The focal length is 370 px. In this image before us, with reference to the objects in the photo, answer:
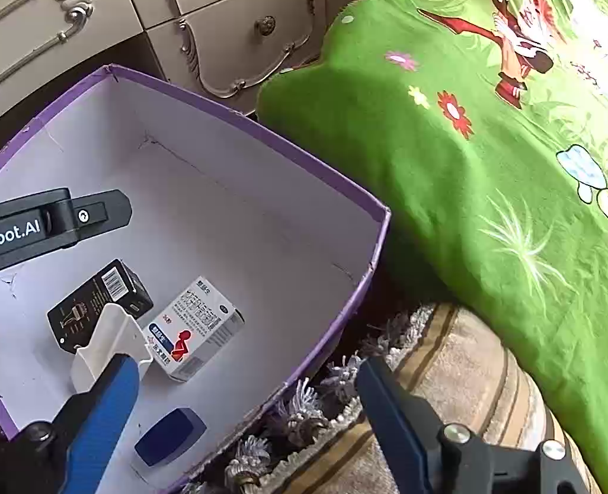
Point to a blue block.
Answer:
(169, 436)

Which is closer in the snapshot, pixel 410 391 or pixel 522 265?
pixel 410 391

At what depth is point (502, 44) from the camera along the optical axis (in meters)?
0.28

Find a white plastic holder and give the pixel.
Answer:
[108,346]

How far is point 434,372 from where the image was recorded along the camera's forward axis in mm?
140

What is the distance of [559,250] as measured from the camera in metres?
0.18

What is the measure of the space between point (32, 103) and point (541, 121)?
1.656ft

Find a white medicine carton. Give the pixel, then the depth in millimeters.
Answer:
[198, 327], 242 millimeters

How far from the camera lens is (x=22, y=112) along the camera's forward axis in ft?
1.00

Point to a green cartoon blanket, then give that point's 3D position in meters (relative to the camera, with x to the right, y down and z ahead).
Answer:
(509,160), at (0.141, -0.058, 0.213)

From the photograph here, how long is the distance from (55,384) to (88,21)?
36.4cm

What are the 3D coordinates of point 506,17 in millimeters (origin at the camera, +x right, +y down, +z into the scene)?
(230, -246, 292)

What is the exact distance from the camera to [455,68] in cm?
23.3

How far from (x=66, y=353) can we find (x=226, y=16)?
0.41 metres

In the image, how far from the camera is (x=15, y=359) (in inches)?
8.42

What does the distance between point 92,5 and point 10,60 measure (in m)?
0.10

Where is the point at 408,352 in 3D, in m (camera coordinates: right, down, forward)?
(0.049, 0.048, 0.160)

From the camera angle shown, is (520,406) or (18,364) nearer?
(520,406)

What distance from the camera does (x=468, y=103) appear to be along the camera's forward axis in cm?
23.0

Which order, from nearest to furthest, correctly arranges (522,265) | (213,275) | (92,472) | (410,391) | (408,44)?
(92,472) < (410,391) < (522,265) < (408,44) < (213,275)

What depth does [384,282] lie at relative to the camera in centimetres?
22.7

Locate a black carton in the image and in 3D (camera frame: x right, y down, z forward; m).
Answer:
(98,301), at (-0.162, 0.043, 0.253)
